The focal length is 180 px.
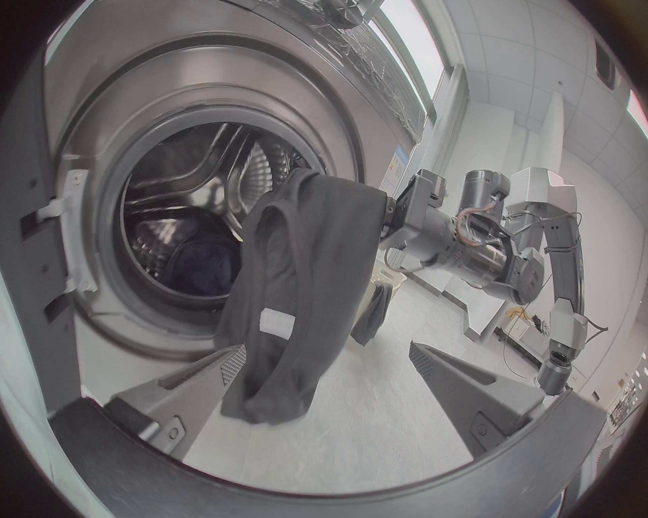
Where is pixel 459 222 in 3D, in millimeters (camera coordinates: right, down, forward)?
(130, -34, 140)

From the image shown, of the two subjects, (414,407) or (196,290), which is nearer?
(196,290)

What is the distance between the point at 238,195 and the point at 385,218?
15.99 inches

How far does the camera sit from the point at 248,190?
43.6 cm

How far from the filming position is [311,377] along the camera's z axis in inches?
6.18

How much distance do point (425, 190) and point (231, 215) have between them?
45.8 centimetres

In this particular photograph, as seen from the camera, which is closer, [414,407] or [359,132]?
[359,132]

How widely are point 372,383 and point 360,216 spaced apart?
728 mm

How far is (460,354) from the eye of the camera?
996 mm

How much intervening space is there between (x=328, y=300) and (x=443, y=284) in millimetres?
2454

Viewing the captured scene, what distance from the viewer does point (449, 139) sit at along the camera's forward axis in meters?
1.535

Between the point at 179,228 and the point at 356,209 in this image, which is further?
the point at 179,228

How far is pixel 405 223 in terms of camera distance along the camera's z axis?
0.126 metres

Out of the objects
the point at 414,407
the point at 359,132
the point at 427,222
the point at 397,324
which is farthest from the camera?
the point at 397,324

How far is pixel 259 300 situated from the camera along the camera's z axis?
0.533 ft

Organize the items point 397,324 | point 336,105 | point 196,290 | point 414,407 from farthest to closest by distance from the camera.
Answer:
point 397,324
point 414,407
point 196,290
point 336,105

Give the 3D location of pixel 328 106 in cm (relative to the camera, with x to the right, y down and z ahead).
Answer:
(0.6, -19.2, 17.8)

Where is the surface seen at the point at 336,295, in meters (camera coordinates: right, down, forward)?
(0.012, 0.035, 0.160)

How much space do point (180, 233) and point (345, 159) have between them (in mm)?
435

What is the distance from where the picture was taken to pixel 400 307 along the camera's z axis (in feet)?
4.558

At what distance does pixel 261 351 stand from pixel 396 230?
0.176m

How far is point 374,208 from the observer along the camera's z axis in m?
0.161

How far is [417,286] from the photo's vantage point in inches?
85.71
